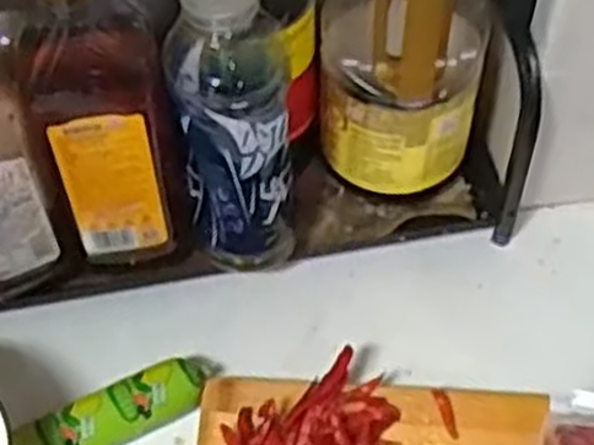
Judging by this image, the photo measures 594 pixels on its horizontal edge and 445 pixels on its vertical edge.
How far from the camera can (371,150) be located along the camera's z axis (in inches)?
24.34

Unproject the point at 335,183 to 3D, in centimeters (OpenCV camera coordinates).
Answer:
(2.6, -2.7, 67.6)

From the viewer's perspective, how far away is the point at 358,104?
59.9cm

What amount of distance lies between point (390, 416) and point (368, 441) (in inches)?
0.95

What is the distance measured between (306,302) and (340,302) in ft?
0.07

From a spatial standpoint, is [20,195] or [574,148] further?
[574,148]

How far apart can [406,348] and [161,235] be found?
0.598 feet

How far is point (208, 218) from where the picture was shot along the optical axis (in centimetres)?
61.0

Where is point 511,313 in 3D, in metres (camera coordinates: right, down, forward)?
(0.143, 0.060, 0.673)

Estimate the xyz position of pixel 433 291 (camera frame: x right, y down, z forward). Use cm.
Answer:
(9.1, 4.5, 66.4)

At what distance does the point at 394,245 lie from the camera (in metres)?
0.66

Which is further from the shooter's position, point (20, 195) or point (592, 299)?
point (592, 299)

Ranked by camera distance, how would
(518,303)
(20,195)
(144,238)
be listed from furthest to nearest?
(518,303)
(144,238)
(20,195)

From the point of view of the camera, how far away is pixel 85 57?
490 millimetres

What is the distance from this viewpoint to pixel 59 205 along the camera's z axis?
58.1cm

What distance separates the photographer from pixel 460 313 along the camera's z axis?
2.193ft

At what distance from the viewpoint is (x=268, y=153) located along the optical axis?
0.55m

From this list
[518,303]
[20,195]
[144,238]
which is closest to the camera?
[20,195]

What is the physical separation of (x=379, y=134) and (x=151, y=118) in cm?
15.2

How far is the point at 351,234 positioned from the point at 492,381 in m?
0.14

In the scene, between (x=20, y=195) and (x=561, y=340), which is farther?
(x=561, y=340)

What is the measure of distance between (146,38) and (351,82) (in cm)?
13.8

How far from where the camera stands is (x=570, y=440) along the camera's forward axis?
1.737 ft
